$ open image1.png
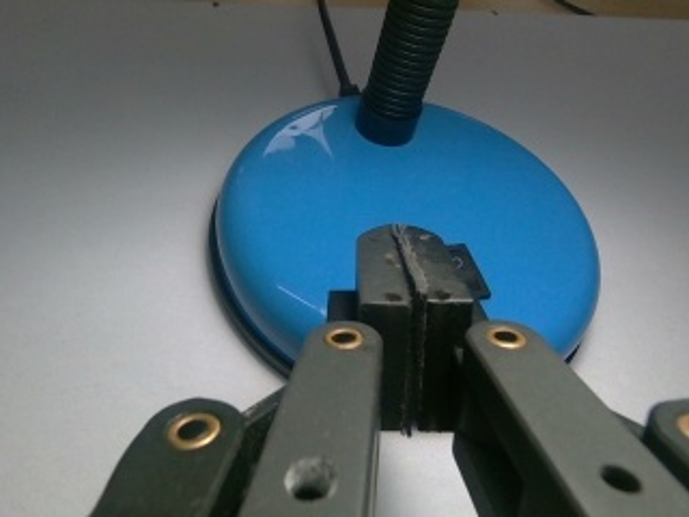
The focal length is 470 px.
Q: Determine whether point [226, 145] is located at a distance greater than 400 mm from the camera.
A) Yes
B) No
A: B
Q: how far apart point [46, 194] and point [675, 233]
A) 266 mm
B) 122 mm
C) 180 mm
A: A
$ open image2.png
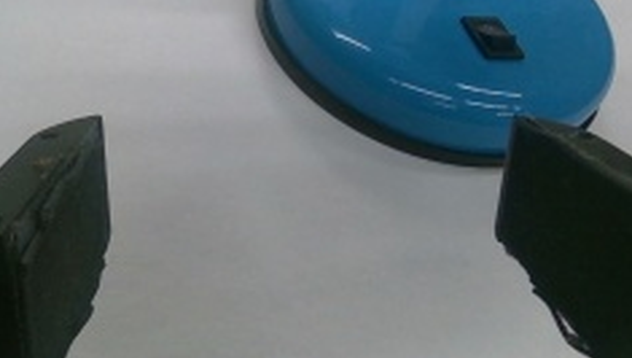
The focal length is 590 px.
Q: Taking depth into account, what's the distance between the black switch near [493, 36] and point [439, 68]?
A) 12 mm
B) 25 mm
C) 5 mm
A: B
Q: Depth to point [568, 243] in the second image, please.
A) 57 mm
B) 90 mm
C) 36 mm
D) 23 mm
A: B
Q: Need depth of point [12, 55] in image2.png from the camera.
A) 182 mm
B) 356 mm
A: A
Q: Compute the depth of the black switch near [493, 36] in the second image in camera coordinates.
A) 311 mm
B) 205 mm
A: B
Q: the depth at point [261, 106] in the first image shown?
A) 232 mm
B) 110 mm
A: A
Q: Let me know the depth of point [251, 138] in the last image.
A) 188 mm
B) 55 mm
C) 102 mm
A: A
